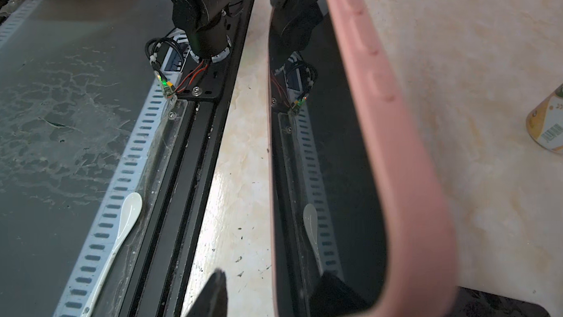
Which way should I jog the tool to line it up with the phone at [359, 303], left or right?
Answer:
Right
